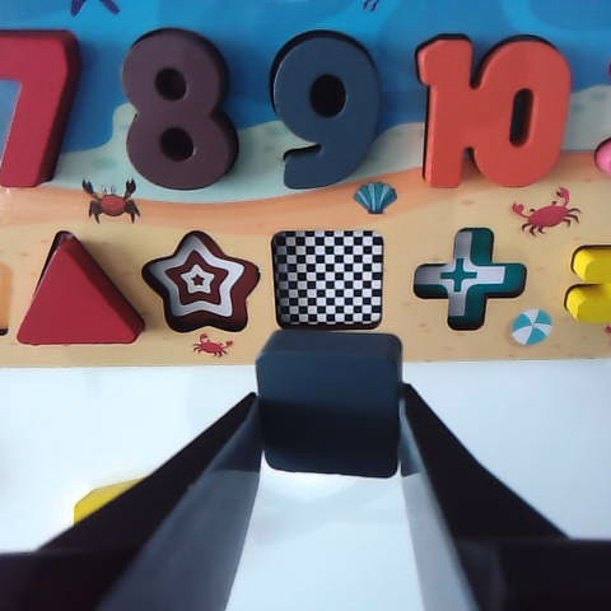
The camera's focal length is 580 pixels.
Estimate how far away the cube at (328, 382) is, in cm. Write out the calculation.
True size ≈ 3.2 cm
Endpoints: (325, 474), (331, 333)
Size in the image = √((331 − 325)² + (474 − 333)²) = 141 px
Depth = focal length × true size / size in the image = 580 × 3.2 / 141 = 13.2 cm
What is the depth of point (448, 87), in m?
0.152
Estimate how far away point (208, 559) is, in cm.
9.1
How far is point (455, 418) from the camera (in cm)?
20.6
